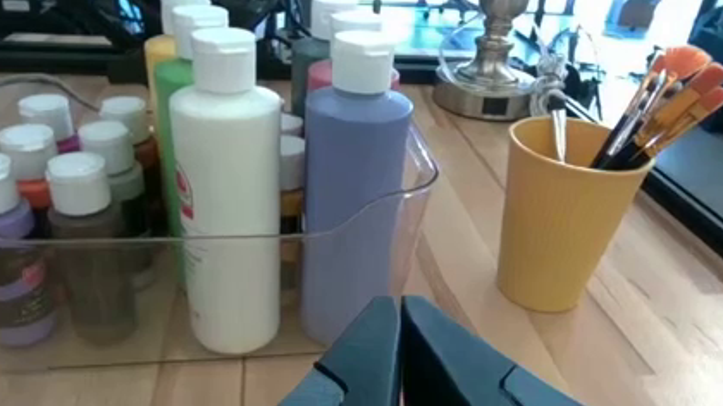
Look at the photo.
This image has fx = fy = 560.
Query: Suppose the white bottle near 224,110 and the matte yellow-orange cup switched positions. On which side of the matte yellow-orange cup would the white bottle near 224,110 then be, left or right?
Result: right
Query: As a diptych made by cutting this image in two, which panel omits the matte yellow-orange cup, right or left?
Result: left
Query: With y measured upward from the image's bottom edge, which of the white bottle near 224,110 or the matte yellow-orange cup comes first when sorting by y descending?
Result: the white bottle
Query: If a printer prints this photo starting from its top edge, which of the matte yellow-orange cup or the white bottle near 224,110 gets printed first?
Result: the white bottle
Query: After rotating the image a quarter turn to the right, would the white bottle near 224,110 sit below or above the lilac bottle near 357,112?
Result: above
